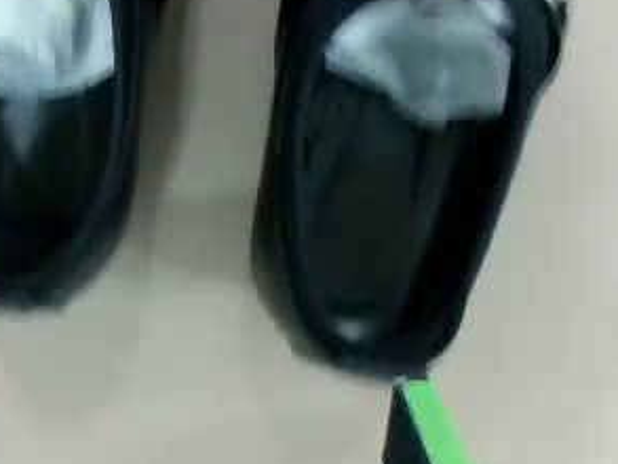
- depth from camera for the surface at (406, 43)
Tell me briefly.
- Seen from the camera, the surface at (406, 43) lies at a depth of 21.2 cm.
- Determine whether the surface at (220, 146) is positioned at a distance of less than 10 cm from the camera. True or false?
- False
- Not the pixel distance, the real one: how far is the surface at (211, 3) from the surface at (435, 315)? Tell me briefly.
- The distance of the surface at (211, 3) from the surface at (435, 315) is about 13.4 cm.
